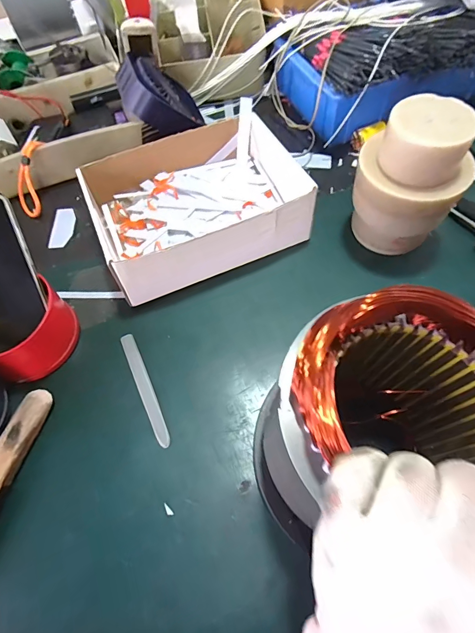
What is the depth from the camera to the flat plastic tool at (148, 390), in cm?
38.8
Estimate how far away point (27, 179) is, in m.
0.49
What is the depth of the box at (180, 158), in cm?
46.1
